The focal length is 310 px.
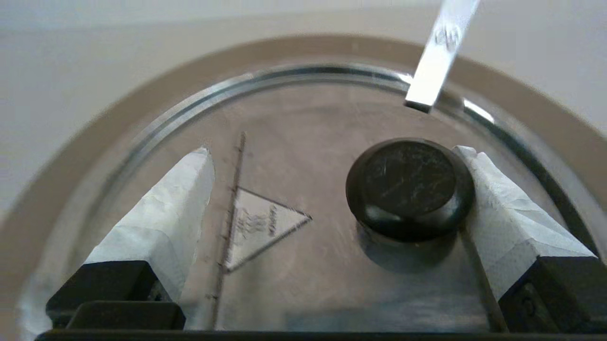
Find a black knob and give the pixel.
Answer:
(410,182)

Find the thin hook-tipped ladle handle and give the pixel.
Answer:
[439, 57]

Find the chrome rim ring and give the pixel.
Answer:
[285,76]

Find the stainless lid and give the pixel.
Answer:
[304, 132]

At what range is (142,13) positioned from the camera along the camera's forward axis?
26.9cm
